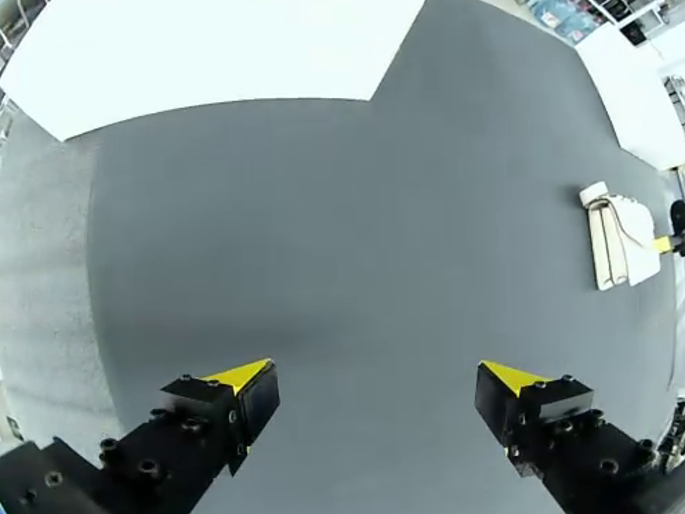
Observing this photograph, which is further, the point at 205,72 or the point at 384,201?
the point at 384,201

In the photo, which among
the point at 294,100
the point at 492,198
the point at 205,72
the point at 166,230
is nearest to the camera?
the point at 205,72

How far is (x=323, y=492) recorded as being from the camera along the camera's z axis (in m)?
0.22

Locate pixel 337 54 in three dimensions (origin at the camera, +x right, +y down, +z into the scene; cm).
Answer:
(-0.9, -16.6, 19.9)

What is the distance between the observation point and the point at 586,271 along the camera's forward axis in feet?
1.04

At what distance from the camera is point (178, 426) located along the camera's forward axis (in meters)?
0.06

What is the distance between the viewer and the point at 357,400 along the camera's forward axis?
9.56 inches

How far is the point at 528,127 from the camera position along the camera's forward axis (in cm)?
32.5

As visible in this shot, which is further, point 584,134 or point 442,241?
point 584,134

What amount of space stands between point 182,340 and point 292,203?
0.513 feet

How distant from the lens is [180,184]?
23.8 centimetres

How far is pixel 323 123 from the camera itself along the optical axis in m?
0.27

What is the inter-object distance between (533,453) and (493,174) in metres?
0.31

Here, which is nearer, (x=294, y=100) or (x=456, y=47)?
(x=294, y=100)

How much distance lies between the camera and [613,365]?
31.3 centimetres

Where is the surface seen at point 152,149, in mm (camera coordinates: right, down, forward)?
(-194, -107, 235)

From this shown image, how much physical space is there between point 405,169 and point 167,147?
9.51 inches

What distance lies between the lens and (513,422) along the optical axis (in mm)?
73

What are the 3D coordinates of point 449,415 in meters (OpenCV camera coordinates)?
(0.107, 0.164, 0.255)

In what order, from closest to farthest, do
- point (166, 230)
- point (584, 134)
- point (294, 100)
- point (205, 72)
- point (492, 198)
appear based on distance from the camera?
point (205, 72) < point (166, 230) < point (294, 100) < point (492, 198) < point (584, 134)

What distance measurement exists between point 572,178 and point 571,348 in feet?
0.84

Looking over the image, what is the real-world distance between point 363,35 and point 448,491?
1.507 feet

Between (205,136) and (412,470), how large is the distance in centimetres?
39.7
